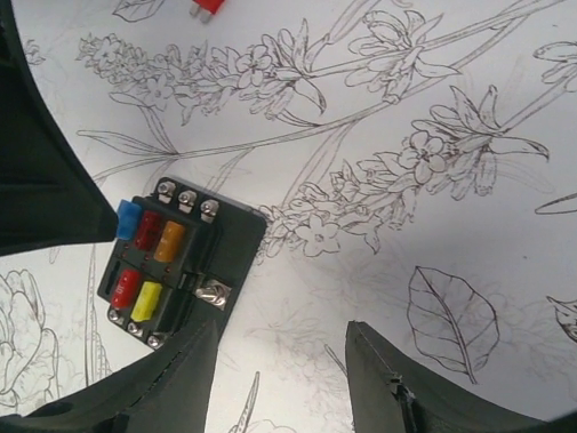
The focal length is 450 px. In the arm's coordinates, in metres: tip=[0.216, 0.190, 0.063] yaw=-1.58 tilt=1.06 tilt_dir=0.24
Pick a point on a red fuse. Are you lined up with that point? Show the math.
Red fuse: at (125, 294)
Where the gripper would land if lowered vertically: (328, 332)
Offset right in the image ≈ -0.093 m
Offset up in the image ≈ 0.018 m
Image right, in the arm's axes = (cos(yaw), sin(yaw)) = (cos(-1.58), sin(-1.58)) = (-0.009, -1.000)
Image up, in the arm's axes = (-sin(yaw), cos(yaw)) = (1.000, -0.009)
Move = offset right × image right + offset up × image up = -0.093 × (-0.009, -1.000) + 0.018 × (1.000, -0.009) = (0.019, 0.093) m
Goal = tip + move = (0.216, 0.190) + (0.019, 0.093) = (0.235, 0.283) m
Length of the move = √(0.019² + 0.093²) = 0.095 m
Lined up (within 0.02 m)? 0.095 ≥ 0.02, so no
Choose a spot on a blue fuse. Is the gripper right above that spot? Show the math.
Blue fuse: at (129, 211)
Where the gripper would land if lowered vertically: (328, 332)
Offset right in the image ≈ -0.092 m
Offset up in the image ≈ 0.058 m
Image right, in the arm's axes = (cos(yaw), sin(yaw)) = (cos(-1.58), sin(-1.58)) = (-0.009, -1.000)
Image up, in the arm's axes = (-sin(yaw), cos(yaw)) = (1.000, -0.009)
Move = offset right × image right + offset up × image up = -0.092 × (-0.009, -1.000) + 0.058 × (1.000, -0.009) = (0.059, 0.091) m
Goal = tip + move = (0.216, 0.190) + (0.059, 0.091) = (0.275, 0.281) m
Length of the move = √(0.059² + 0.091²) = 0.108 m
Lined up (within 0.02 m)? 0.108 ≥ 0.02, so no
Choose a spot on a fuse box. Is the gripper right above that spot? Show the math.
Fuse box: at (185, 248)
Where the gripper would land if lowered vertically: (328, 332)
Offset right in the image ≈ -0.062 m
Offset up in the image ≈ 0.039 m
Image right, in the arm's axes = (cos(yaw), sin(yaw)) = (cos(-1.58), sin(-1.58)) = (-0.009, -1.000)
Image up, in the arm's axes = (-sin(yaw), cos(yaw)) = (1.000, -0.009)
Move = offset right × image right + offset up × image up = -0.062 × (-0.009, -1.000) + 0.039 × (1.000, -0.009) = (0.040, 0.062) m
Goal = tip + move = (0.216, 0.190) + (0.040, 0.062) = (0.256, 0.252) m
Length of the move = √(0.040² + 0.062²) = 0.074 m
Lined up (within 0.02 m)? 0.074 ≥ 0.02, so no
